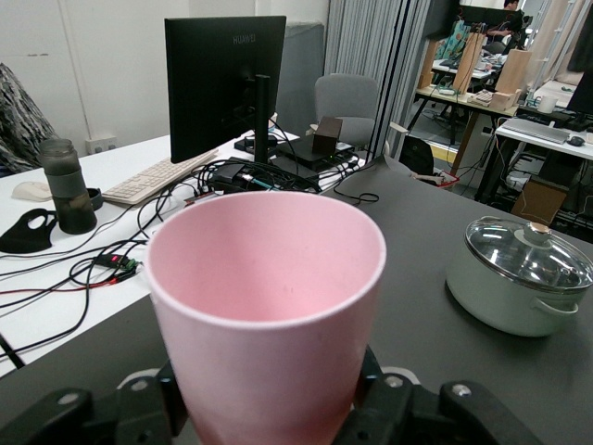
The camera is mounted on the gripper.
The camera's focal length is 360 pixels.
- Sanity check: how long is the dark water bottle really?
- 0.221 meters
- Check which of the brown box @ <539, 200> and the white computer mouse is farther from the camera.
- the brown box
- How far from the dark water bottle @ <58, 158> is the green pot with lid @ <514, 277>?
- 0.938 meters
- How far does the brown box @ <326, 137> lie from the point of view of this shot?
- 1.242 meters
